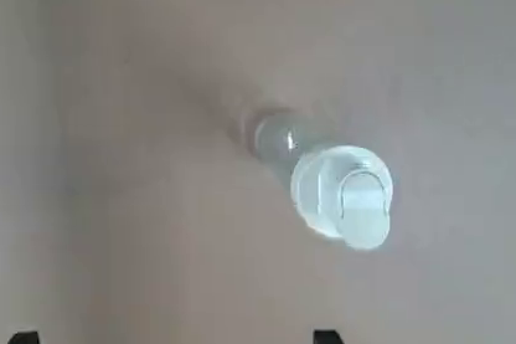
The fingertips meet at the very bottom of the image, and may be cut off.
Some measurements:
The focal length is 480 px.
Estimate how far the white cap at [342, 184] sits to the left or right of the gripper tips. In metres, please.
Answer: right: 0.083
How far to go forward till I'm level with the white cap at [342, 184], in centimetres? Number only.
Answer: 11.7
